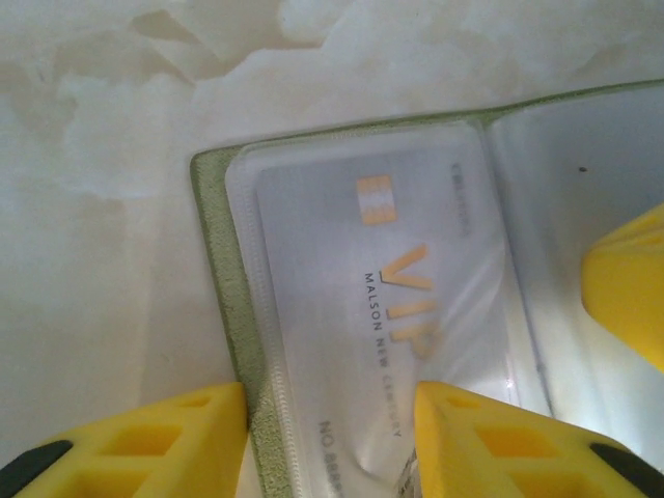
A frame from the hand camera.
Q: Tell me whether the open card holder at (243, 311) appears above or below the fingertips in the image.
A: above
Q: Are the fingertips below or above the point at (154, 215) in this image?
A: below
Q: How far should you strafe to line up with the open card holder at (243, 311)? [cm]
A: left 2.0cm
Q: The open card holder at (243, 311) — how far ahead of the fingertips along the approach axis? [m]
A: 0.011m
